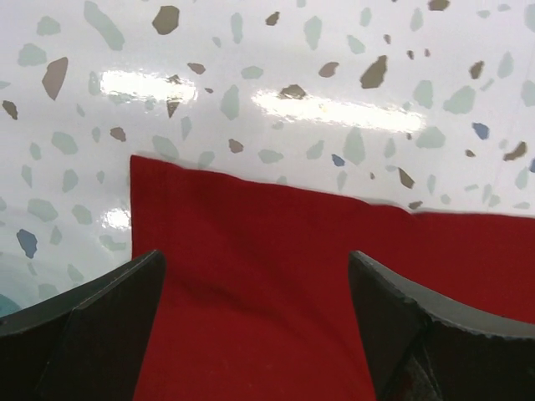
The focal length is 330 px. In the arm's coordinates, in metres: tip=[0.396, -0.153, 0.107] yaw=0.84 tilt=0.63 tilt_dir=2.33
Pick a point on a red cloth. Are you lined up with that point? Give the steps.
Red cloth: pixel (255, 323)
Where the gripper would land if lowered straight down: (251, 210)
Offset right in the image: about 0.002 m
Offset up in the image: about -0.091 m
Image right, in the arm's axes = (cos(yaw), sin(yaw)) = (cos(0.84), sin(0.84)) = (0.667, 0.745)
Image up, in the arm's axes = (-sin(yaw), cos(yaw)) = (-0.745, 0.667)
Move = offset right * image right + offset up * image up = 0.002 * (0.667, 0.745) + (-0.091) * (-0.745, 0.667) = (0.069, -0.059) m
New position = tip + move = (0.396, -0.153) + (0.069, -0.059) = (0.465, -0.212) m
Distance to move = sqrt(0.069^2 + (-0.059)^2) = 0.091 m
Lined up (within 0.02 m)? 0.091 >= 0.02, so no
